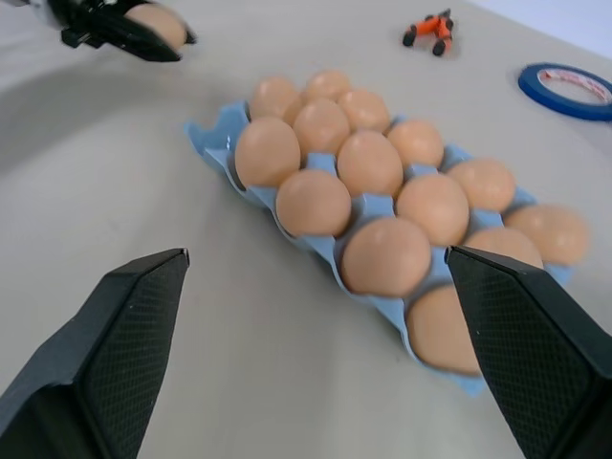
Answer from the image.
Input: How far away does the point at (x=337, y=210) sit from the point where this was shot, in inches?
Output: 8.2in
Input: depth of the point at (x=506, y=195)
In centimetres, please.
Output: 22.9cm
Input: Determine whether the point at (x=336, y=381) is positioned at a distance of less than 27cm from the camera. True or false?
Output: true
